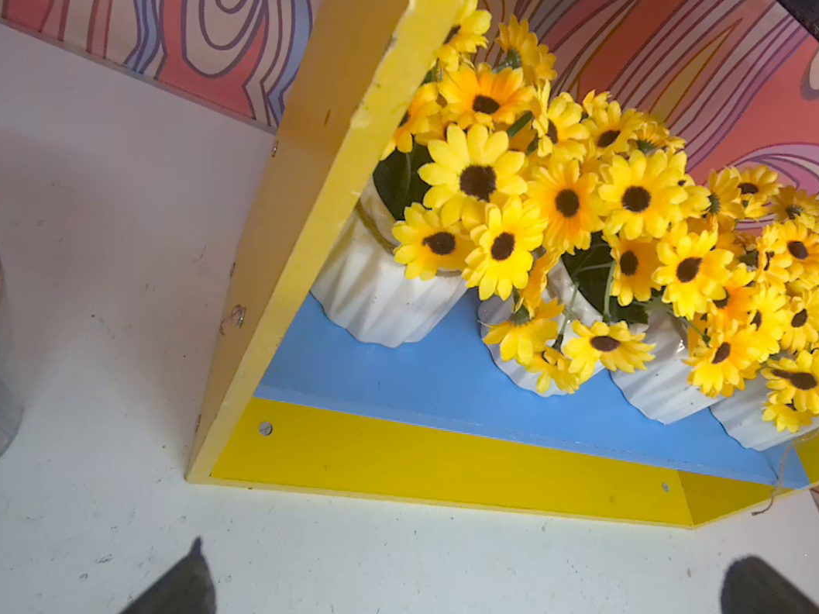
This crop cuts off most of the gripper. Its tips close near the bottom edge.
Looking at this frame, should the TCP go left to align with the blue board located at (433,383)? Yes.
If the gripper moves 4 in in the direction it points, is it still short of the blue board, or not? Yes.
